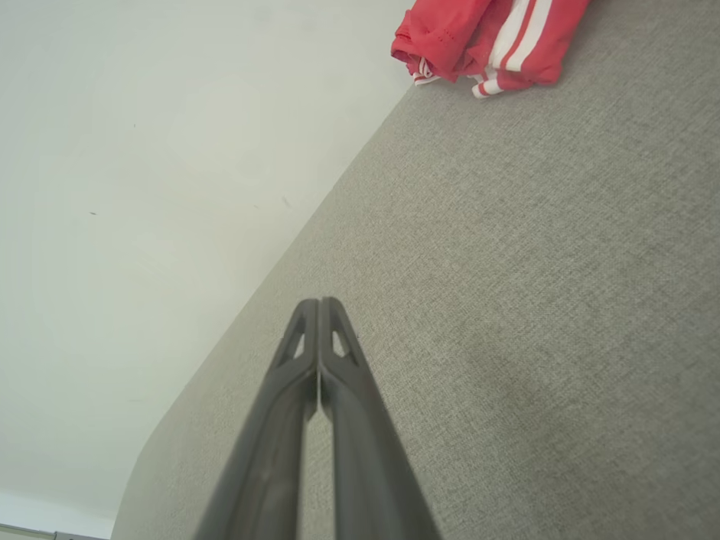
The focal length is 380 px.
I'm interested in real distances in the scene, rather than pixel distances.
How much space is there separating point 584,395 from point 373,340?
128 mm

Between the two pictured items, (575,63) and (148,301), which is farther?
(148,301)

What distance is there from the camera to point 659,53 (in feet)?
0.614

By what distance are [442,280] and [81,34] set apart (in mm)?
578

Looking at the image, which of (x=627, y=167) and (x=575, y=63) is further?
(x=575, y=63)

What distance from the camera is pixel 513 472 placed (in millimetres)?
139

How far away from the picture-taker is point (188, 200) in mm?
593

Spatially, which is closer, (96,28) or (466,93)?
(466,93)

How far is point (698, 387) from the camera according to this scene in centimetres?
11.6

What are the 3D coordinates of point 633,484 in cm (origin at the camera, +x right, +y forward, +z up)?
(8.4, 11.4, -6.6)

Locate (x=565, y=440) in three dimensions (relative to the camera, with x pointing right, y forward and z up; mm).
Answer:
(73, 133, -60)

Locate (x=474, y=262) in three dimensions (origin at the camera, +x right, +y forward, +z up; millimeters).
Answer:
(61, 210, 4)

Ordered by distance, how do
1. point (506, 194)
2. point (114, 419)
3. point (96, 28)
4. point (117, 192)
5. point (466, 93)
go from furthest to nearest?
point (114, 419)
point (117, 192)
point (96, 28)
point (466, 93)
point (506, 194)

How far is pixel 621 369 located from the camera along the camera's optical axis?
0.133 metres

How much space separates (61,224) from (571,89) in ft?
2.264

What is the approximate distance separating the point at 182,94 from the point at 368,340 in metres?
0.483

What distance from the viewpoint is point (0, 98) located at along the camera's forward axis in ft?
1.595

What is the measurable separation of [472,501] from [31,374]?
0.874 meters

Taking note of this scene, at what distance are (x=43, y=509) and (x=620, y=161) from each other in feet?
4.306

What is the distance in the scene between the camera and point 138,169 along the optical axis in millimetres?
560

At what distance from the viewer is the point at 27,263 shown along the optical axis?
58.5 centimetres

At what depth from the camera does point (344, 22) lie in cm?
53.1

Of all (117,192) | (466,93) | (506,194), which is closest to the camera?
(506,194)
